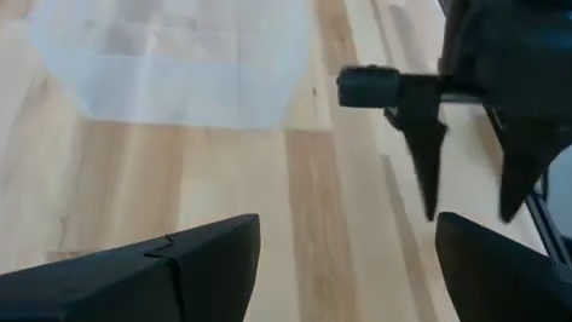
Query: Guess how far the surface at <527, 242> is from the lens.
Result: It's 13.3 inches away.
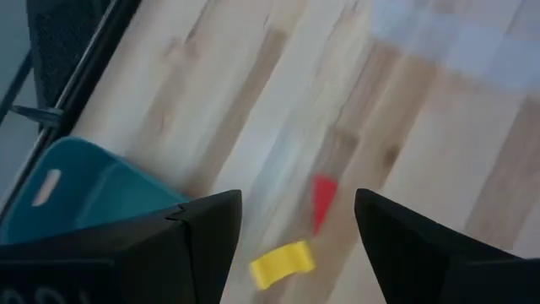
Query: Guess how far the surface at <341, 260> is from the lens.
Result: It's 11.4 inches away.
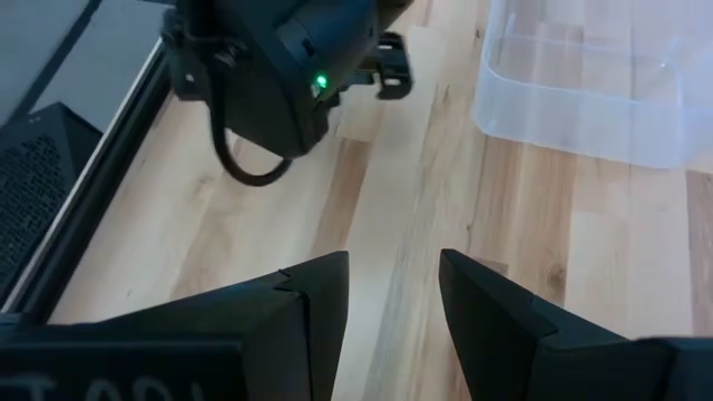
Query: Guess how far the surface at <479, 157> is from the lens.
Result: It's 12.5 inches away.
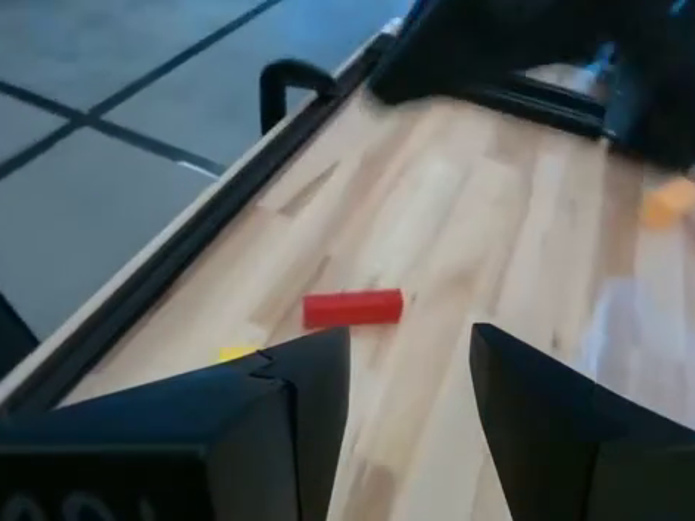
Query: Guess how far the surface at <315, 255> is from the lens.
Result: It's 16.5 inches away.
